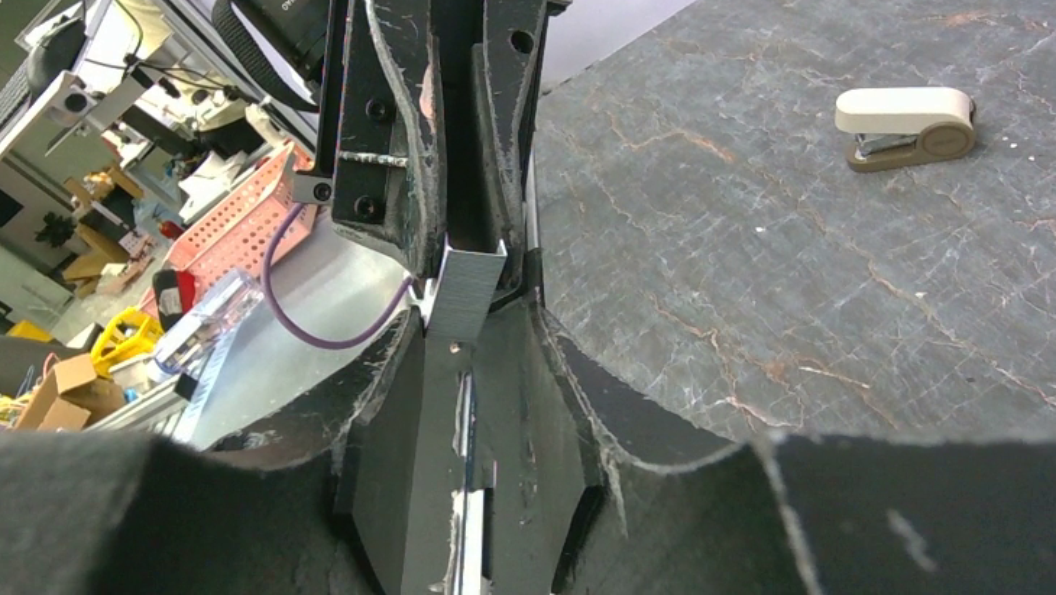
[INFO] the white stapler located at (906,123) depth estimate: 342 mm
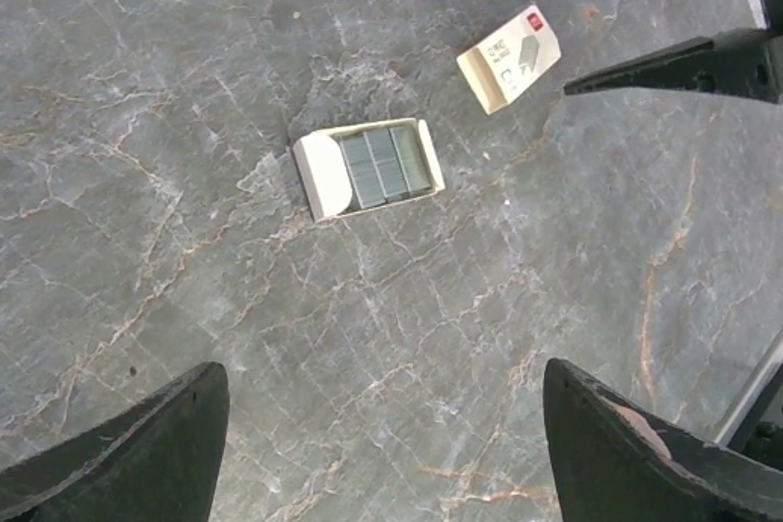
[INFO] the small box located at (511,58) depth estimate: 306 mm
